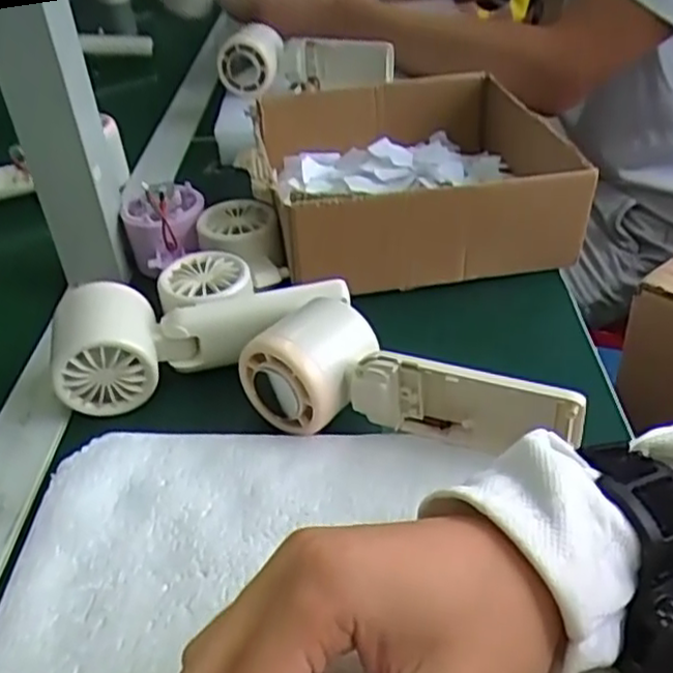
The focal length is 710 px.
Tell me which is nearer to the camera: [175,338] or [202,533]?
[202,533]

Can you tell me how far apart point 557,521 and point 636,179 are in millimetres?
689

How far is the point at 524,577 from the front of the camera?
0.705 feet

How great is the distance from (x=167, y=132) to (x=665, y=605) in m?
0.627

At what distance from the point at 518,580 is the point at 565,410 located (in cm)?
11.3

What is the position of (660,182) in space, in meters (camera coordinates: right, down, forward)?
(0.373, -0.177, 0.820)

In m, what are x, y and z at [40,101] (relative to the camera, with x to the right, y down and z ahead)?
(-0.170, -0.135, 0.409)

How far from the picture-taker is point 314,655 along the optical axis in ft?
0.633

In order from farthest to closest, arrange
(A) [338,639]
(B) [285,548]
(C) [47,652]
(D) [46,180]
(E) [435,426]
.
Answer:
(D) [46,180]
(E) [435,426]
(C) [47,652]
(B) [285,548]
(A) [338,639]

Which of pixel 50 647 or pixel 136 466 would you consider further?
pixel 136 466

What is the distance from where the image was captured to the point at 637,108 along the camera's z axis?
74.2cm

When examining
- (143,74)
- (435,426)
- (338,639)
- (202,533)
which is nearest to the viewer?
(338,639)

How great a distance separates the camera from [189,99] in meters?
0.710

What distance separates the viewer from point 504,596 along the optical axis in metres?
0.210

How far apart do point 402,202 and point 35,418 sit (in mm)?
239

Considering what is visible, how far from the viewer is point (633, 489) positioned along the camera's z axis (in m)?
0.246

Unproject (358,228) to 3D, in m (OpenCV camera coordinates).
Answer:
(0.014, -0.066, 0.433)

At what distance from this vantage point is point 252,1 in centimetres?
75.7

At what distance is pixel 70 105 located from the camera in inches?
16.34

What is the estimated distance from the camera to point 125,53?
875 millimetres

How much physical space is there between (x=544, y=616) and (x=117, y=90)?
0.872 m

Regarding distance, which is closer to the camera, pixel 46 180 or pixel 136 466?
pixel 136 466

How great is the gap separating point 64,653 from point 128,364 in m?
0.147
